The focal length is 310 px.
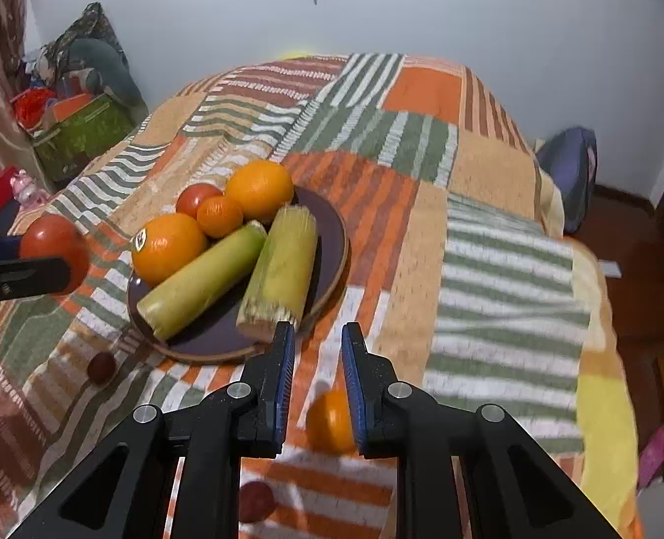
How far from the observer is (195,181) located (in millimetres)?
322

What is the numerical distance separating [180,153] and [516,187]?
18.00 inches

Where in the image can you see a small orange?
(329,420)

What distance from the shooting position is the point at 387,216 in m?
0.267

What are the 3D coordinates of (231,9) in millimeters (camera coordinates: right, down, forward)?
(-395, -1064, 863)

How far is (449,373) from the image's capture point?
0.547ft

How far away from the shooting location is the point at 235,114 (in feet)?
1.327

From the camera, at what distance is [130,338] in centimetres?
20.2

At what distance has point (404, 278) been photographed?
21.8 centimetres

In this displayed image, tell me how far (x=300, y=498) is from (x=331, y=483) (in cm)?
1.8

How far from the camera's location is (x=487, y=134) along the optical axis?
14.13 inches

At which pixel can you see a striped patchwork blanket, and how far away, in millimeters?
[496, 277], 213 millimeters

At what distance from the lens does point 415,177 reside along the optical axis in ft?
1.081

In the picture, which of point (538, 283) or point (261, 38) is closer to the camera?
point (538, 283)

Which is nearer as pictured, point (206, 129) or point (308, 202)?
point (308, 202)

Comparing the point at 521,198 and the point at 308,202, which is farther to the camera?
the point at 521,198

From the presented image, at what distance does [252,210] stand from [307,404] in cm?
15.9

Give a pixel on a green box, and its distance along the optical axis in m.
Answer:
[80,136], 0.960 m

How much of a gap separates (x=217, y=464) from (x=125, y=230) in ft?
1.106

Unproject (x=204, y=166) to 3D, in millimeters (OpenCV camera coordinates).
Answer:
(-167, -136, 362)
